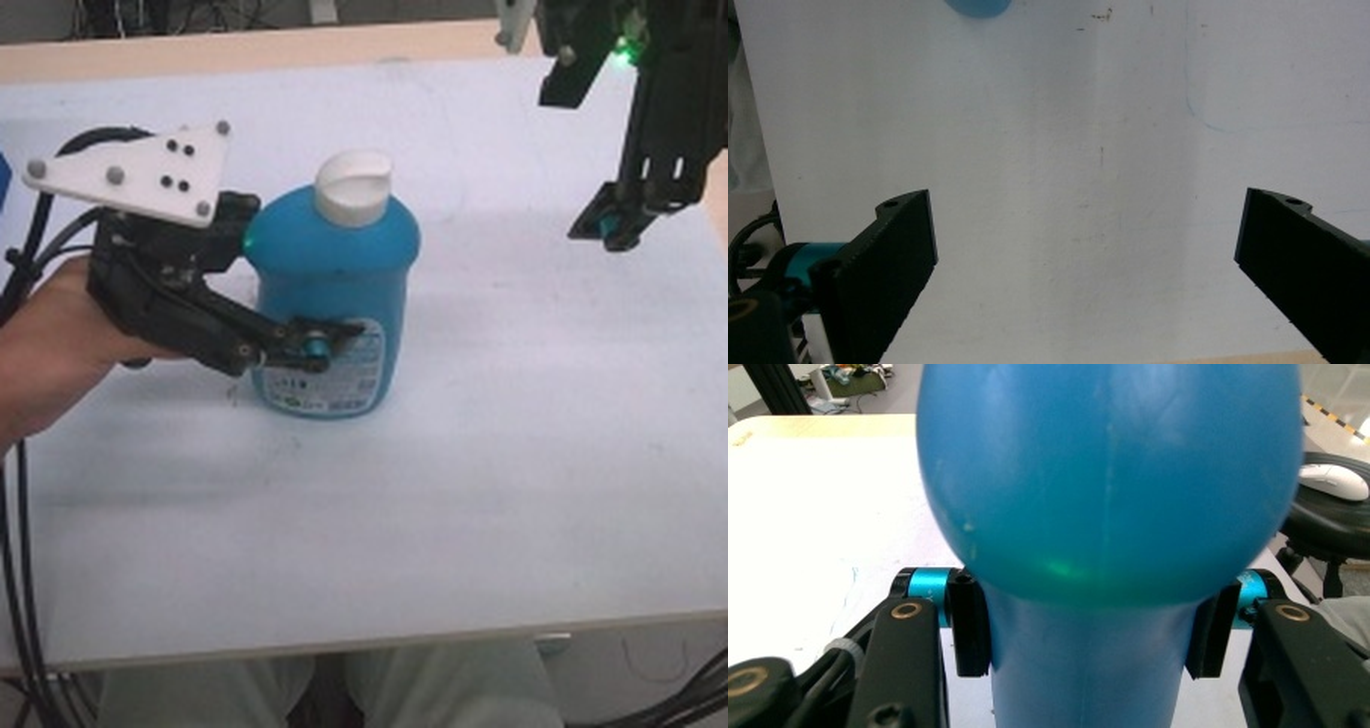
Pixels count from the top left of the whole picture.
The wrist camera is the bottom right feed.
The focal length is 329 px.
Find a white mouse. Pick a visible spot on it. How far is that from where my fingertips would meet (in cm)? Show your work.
Where the fingertips would meet: pixel (1079, 564), depth ≈ 11.2 cm
White mouse: pixel (1332, 481), depth ≈ 56.5 cm
Ahead = object depth − fingertip depth = 56.5 − 11.2 = 45.3 cm
Right of the fingertips ≈ 48.6 cm
Down from the fingertips ≈ -11.7 cm
Total distance = √(ahead² + right² + down²) = √(45.3² + 48.6² + (-11.7)²) = 67.5 cm
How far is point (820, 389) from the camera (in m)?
1.993
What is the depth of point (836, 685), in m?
0.063
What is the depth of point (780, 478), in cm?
31.5
